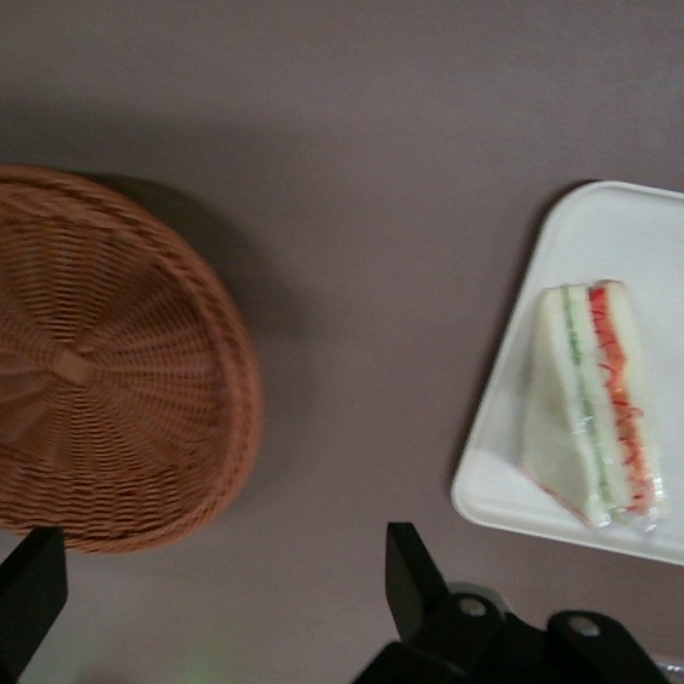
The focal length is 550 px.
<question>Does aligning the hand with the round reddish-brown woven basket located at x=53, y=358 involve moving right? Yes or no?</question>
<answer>no</answer>
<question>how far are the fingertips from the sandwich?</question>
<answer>27.3 centimeters</answer>
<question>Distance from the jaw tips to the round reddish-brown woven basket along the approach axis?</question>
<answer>25.2 centimeters</answer>
